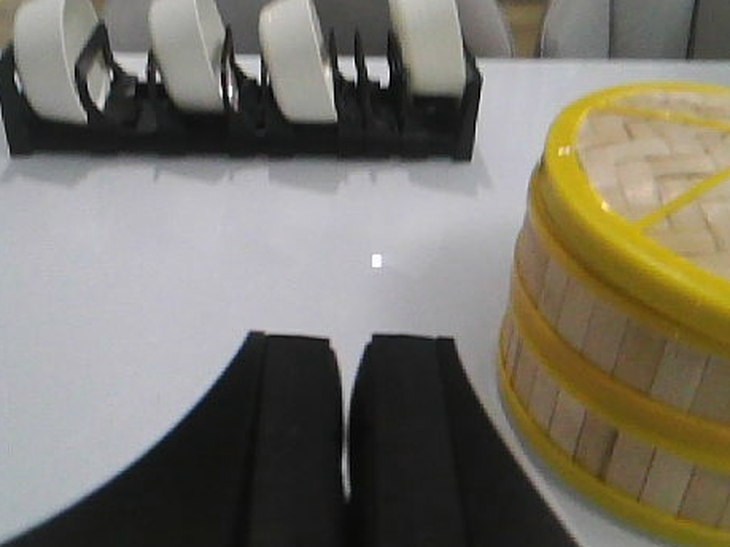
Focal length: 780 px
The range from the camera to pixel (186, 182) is 64.5 centimetres.
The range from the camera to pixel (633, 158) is 39.0 centimetres.
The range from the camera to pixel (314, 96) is 65.3 centimetres.
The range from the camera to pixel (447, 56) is 64.6 centimetres.
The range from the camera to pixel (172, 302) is 52.4 centimetres.
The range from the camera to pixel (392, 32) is 71.6 centimetres.
